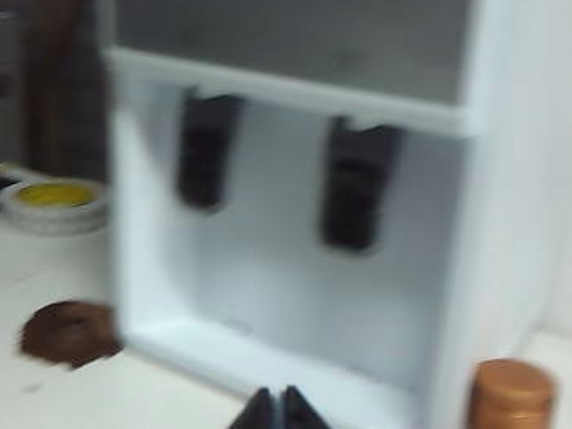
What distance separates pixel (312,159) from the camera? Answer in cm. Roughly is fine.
Approx. 45 centimeters
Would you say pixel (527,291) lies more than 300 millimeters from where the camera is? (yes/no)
Yes
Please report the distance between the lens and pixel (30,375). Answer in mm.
Approx. 495 millimeters
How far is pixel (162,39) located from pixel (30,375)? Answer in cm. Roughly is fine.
Approx. 24 centimeters
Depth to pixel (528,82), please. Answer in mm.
Approx. 386 millimeters
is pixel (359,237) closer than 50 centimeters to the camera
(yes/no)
Yes
